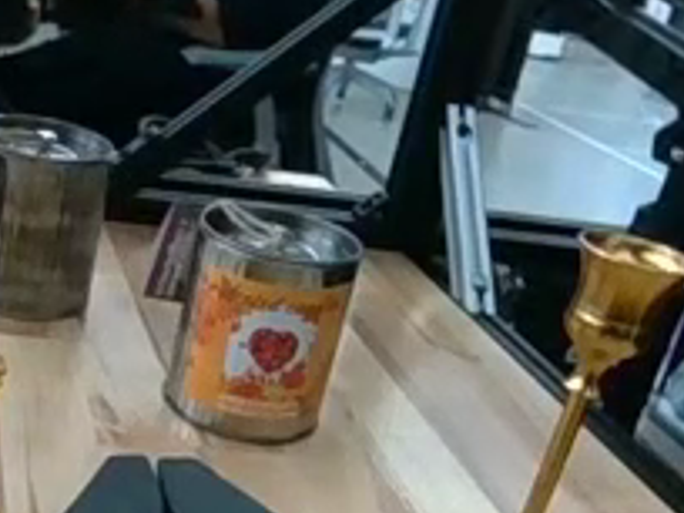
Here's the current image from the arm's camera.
Between the surface at (487,105) and the surface at (521,497), the one closer to the camera is the surface at (521,497).
The depth of the surface at (159,367) is 56.6 cm.
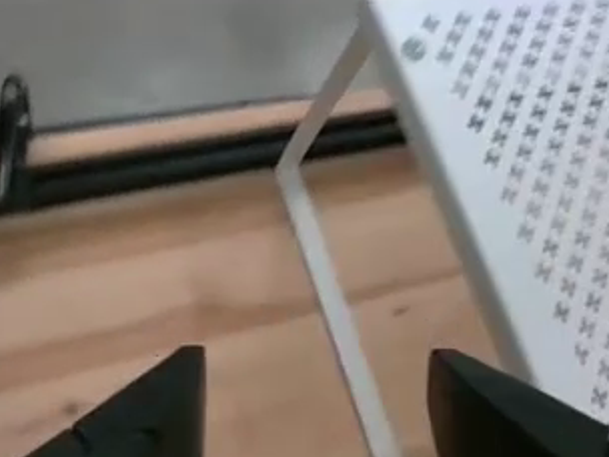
Between the surface at (265,147) and the surface at (67,303), the one closer to the camera is the surface at (67,303).
The depth of the surface at (121,97) is 135.0 cm.
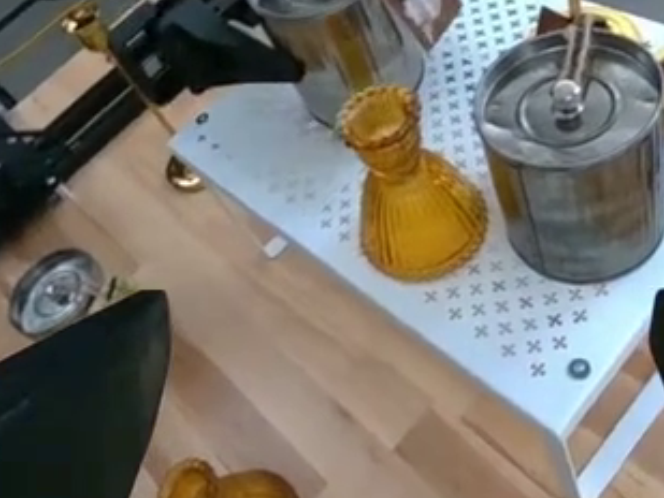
Between the surface at (559,269) and the surface at (140,456), the one closer to the camera is the surface at (140,456).
The depth of the surface at (29,333) is 53.1 cm.
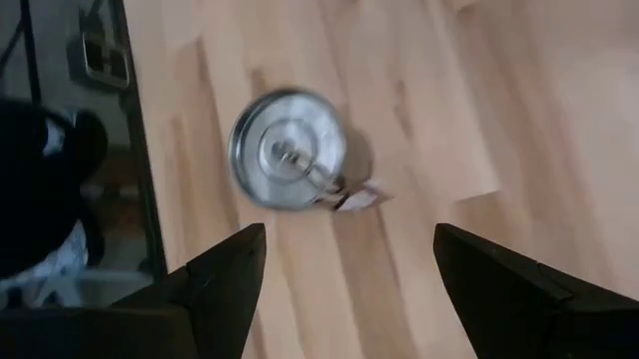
Between the surface at (587,129) and the surface at (401,329), the one closer to the camera is the surface at (587,129).
The depth of the surface at (340,135) is 19.1 cm.
